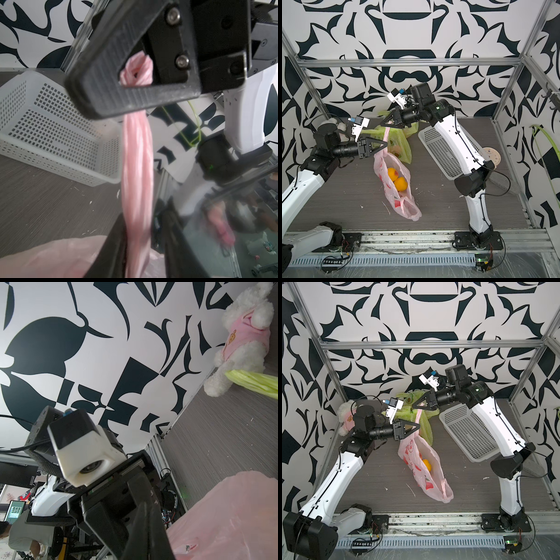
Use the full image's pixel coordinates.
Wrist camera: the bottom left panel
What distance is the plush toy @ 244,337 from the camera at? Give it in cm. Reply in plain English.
Roughly 38.7 cm.
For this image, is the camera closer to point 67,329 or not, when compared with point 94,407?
Yes.
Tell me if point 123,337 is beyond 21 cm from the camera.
Yes.
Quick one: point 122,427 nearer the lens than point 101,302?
No.
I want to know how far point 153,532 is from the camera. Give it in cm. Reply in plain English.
Point 153,532 sits about 6.8 cm away.
